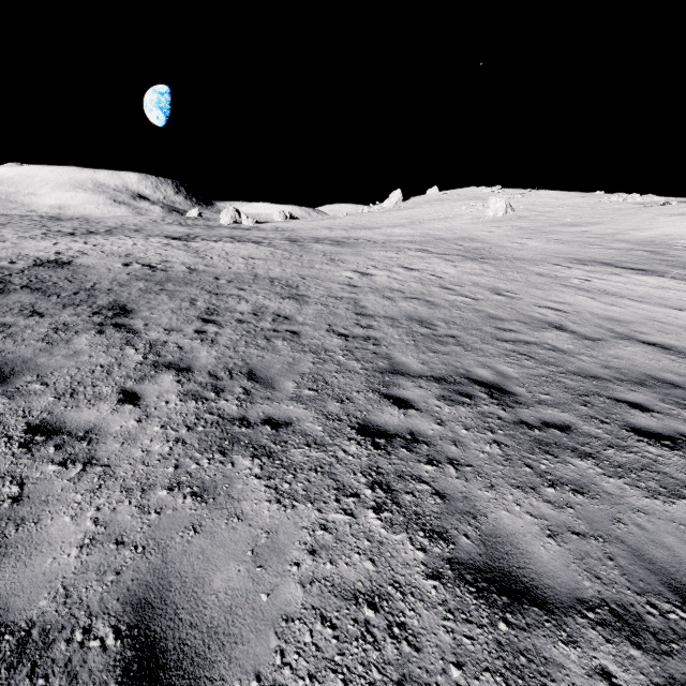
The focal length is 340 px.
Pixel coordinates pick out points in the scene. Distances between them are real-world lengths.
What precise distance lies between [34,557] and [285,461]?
7.22 feet

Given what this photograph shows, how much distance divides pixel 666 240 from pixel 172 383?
35.8m

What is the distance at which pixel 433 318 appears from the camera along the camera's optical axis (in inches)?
411

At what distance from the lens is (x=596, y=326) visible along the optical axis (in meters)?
10.5

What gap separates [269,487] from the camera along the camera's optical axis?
3584 millimetres

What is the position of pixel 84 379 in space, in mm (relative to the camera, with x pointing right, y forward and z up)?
(-4160, 5512, -594)

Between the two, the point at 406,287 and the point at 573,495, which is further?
the point at 406,287

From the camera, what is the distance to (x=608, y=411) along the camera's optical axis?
5.64 metres

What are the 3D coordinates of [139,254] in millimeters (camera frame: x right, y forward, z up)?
(-11631, 19641, 5064)

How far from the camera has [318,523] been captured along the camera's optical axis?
10.5ft

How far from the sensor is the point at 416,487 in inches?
147

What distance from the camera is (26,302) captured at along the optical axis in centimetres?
951

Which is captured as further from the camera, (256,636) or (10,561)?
(10,561)

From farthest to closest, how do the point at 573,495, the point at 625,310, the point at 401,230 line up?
1. the point at 401,230
2. the point at 625,310
3. the point at 573,495

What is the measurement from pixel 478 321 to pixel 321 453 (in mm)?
7946

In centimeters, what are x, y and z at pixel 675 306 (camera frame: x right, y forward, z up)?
(1275, 1314, 142)

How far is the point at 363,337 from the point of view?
8.49m

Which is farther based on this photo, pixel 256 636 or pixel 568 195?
pixel 568 195

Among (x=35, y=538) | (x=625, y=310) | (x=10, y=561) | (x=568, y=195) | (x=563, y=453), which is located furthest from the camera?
(x=568, y=195)

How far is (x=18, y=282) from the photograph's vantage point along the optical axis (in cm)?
1185

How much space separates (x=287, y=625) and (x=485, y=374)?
5574 millimetres

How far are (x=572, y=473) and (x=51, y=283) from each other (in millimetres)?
15575

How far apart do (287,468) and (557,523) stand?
2.80 meters
